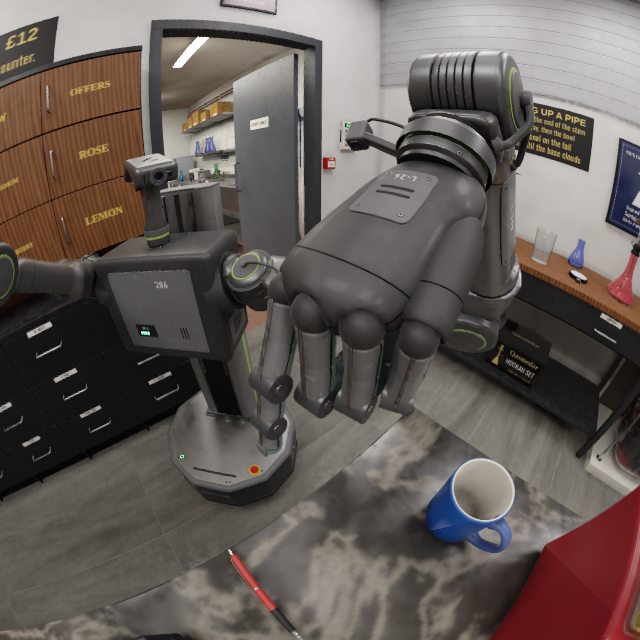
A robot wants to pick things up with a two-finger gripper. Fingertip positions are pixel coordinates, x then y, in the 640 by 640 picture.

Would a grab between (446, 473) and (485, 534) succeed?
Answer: Yes

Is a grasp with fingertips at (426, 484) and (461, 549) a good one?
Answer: No

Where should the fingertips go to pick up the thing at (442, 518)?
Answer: [[449, 472], [495, 526]]

